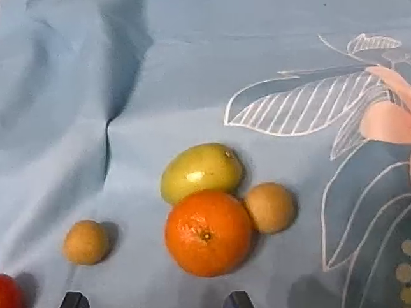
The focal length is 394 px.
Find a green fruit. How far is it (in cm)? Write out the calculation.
Location: (202, 171)
Edges: (161, 179), (243, 164)
Span in pixels = √((243 - 161)² + (179 - 164)²) = 83 px
True span ≈ 4.6 cm
Depth = focal length × true span / span in pixels = 394 × 4.6 / 83 = 21.8 cm
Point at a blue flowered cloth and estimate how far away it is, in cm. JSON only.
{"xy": [157, 50], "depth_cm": 32.1}
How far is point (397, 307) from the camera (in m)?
0.13
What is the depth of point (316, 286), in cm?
17.7
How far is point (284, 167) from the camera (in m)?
0.21
